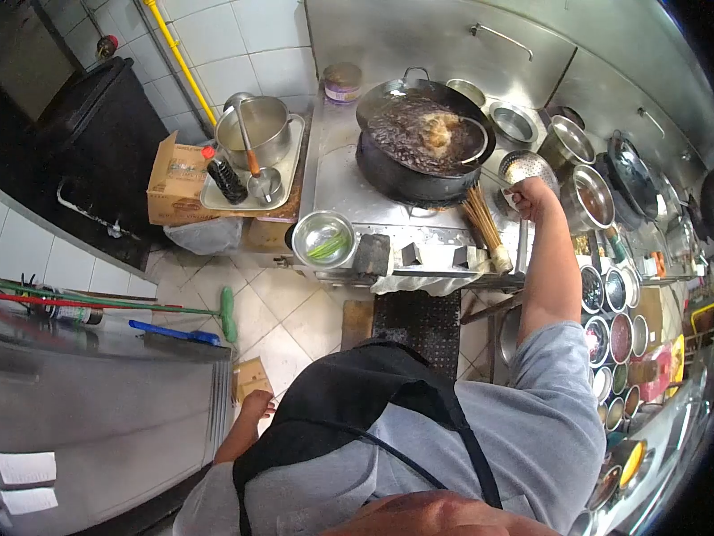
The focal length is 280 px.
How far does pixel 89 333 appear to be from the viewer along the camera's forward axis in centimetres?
77.4

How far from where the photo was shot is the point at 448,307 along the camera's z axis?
1.455m

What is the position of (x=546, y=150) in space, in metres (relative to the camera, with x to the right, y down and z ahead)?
(0.767, -0.441, 0.820)

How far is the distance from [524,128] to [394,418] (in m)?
1.309

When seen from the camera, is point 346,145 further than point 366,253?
Yes

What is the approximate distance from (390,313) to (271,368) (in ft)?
2.278

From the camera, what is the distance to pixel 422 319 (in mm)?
1432

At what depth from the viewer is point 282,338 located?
1365 mm

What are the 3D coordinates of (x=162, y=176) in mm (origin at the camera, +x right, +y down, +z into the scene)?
(-725, -343, 798)

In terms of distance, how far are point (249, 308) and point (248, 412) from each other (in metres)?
0.958

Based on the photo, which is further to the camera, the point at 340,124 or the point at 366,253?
the point at 340,124

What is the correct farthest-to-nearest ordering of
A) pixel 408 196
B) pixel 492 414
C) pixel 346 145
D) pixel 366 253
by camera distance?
pixel 346 145 → pixel 408 196 → pixel 366 253 → pixel 492 414

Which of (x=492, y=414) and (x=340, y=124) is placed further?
(x=340, y=124)

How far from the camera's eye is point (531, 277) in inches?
15.02

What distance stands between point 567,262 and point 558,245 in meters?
0.033

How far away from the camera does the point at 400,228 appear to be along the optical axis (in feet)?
2.764

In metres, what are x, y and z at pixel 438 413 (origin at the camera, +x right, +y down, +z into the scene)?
(0.081, 0.139, 0.230)

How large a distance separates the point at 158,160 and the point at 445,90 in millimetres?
1119

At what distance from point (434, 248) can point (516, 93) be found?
1.058 metres

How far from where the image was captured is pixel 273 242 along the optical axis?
4.090ft

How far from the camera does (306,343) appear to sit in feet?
4.449

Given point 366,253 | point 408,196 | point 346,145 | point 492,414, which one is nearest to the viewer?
point 492,414

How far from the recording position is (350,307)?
4.717 feet
